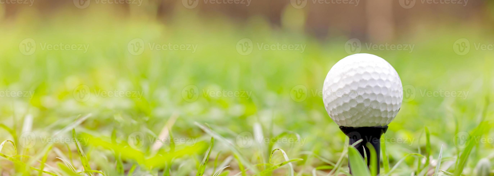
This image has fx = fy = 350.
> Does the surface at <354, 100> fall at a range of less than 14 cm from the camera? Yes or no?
no
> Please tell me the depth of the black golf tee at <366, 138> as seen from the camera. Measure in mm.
184 mm
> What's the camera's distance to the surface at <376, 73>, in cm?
18.4 cm
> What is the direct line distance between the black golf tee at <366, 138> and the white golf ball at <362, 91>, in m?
0.025 m
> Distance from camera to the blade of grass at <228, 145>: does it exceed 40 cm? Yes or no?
no
